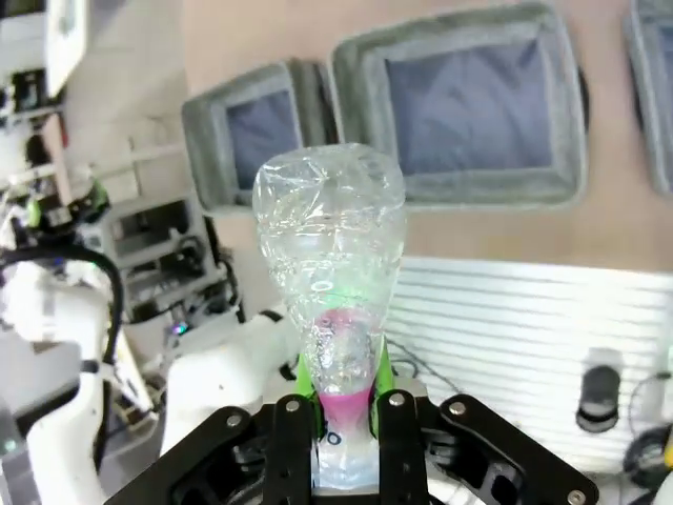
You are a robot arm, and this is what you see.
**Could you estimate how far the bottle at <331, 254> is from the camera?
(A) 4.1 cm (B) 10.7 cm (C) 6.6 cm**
(B) 10.7 cm

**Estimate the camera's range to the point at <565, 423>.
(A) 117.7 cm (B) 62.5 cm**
(B) 62.5 cm

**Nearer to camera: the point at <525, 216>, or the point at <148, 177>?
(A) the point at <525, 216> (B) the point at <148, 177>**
(A) the point at <525, 216>

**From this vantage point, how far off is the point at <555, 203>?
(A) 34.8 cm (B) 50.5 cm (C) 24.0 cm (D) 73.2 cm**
(A) 34.8 cm

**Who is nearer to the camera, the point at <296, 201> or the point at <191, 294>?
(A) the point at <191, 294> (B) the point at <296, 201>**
(B) the point at <296, 201>

